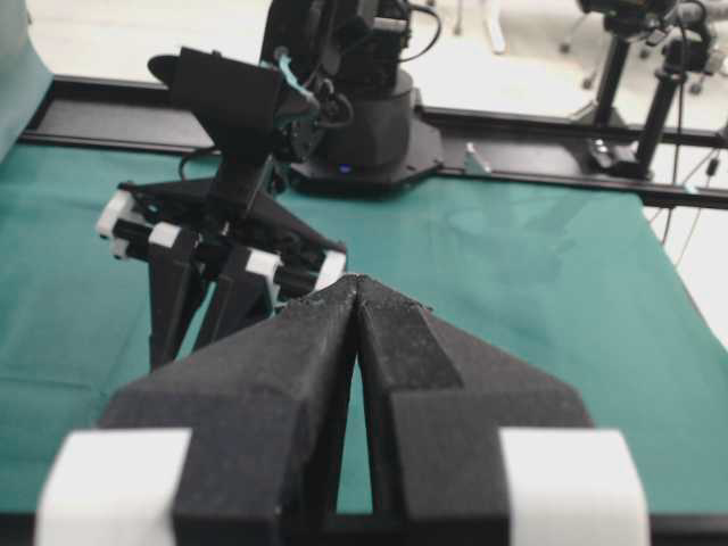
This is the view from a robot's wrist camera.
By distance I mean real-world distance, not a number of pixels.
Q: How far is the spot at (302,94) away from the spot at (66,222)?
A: roughly 32.2cm
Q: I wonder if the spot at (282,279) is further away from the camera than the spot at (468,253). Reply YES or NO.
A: NO
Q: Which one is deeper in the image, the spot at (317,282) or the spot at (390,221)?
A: the spot at (390,221)
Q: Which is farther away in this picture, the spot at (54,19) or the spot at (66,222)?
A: the spot at (54,19)
